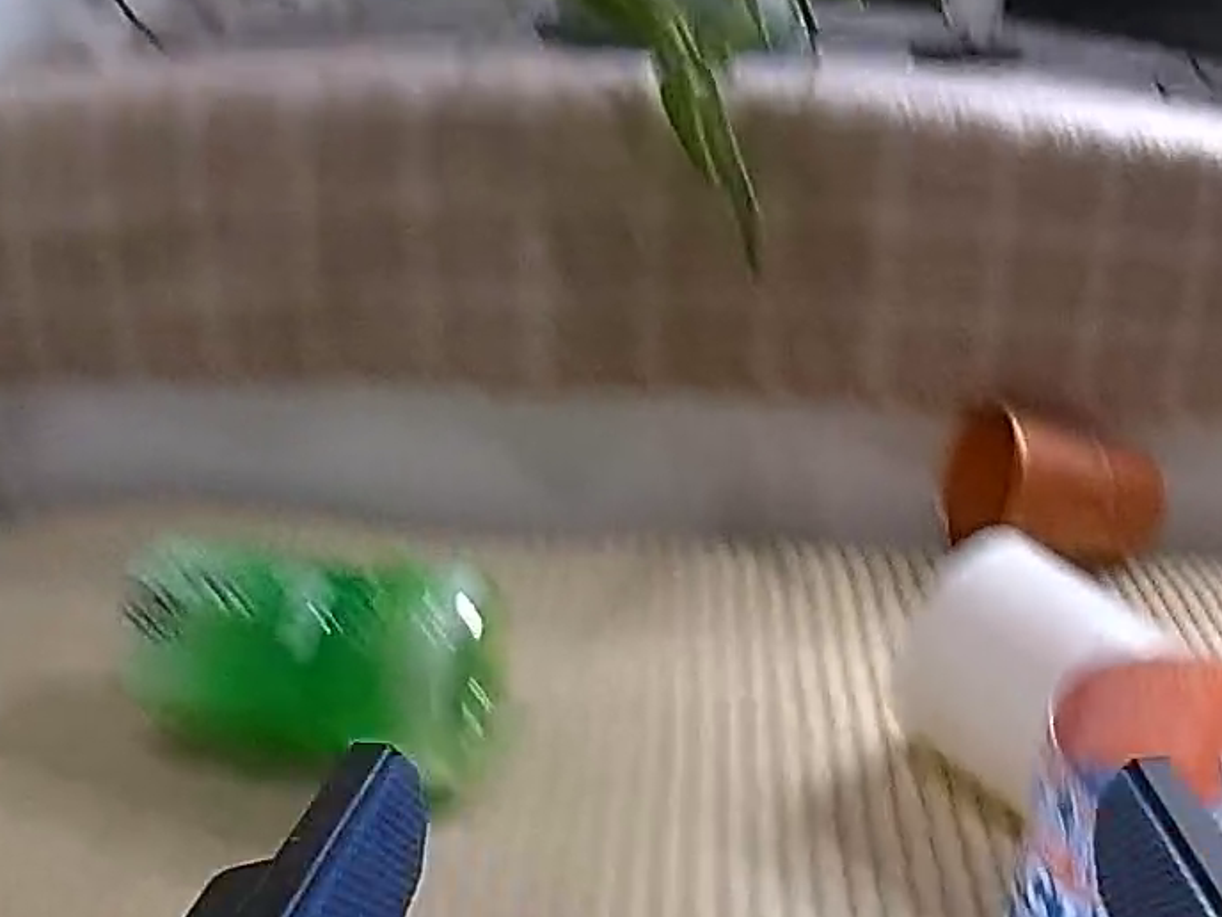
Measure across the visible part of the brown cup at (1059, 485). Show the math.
True size ≈ 10.1 cm
Edge pixels: (945, 469), (1163, 501)
Apparent size = √((1163 − 945)² + (501 − 469)²) = 220 px
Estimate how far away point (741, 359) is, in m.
0.463
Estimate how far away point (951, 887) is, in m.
0.303
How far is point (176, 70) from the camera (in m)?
0.433
